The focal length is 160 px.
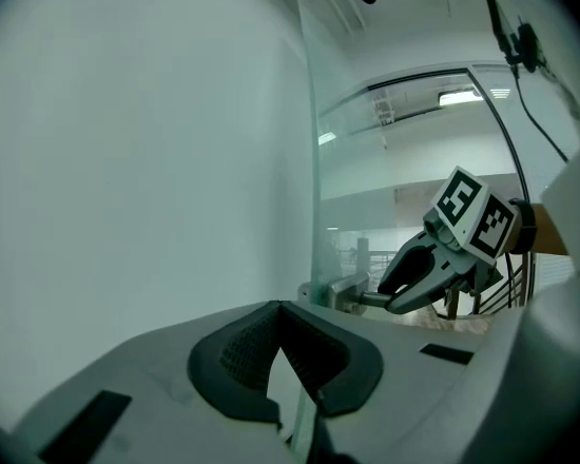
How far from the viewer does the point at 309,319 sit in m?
0.084

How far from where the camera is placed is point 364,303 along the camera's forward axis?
0.225 metres

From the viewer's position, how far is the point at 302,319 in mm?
85

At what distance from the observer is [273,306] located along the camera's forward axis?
3.90 inches

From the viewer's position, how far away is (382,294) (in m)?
0.212

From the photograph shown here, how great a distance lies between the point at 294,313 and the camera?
0.091 meters

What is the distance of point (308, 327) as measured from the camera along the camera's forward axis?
8.0 cm
